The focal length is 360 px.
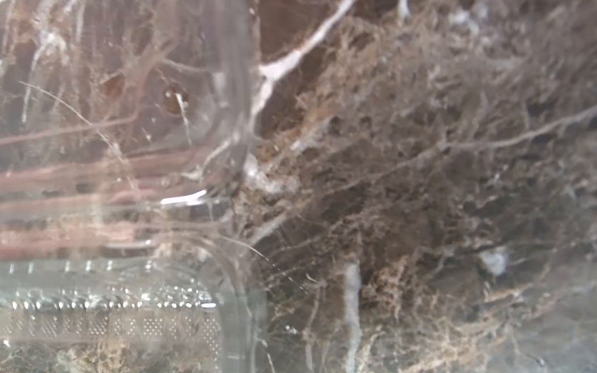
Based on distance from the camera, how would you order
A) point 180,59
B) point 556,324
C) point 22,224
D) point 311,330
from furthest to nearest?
point 22,224 > point 180,59 > point 311,330 > point 556,324

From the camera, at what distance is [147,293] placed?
0.558 ft

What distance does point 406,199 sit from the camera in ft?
0.46

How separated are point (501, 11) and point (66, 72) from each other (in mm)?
208

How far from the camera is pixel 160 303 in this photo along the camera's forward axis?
168 mm

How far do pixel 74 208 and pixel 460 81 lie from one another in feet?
0.64

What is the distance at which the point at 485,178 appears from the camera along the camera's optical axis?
0.434 feet

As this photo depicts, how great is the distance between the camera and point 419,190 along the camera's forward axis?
0.14 metres

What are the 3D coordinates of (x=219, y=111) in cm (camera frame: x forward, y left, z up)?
(16.1, 3.7, 3.2)

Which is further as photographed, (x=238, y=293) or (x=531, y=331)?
(x=238, y=293)

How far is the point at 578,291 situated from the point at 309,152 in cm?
9.4

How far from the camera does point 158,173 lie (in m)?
0.17

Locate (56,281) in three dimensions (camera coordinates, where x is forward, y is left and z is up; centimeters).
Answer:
(19.0, 14.5, -5.3)

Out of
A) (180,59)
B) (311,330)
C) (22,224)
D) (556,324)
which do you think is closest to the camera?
(556,324)

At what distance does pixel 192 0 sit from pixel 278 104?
2.59 inches

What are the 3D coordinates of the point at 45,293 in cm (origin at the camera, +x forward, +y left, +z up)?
(19.3, 15.5, -6.1)

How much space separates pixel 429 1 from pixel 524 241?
0.08 meters

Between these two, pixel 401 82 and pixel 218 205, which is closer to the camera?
pixel 401 82

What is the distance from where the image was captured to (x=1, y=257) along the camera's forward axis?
0.20 meters

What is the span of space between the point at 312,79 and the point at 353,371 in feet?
0.36

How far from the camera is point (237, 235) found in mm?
157

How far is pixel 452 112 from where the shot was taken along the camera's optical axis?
135 mm

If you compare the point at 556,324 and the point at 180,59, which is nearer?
the point at 556,324
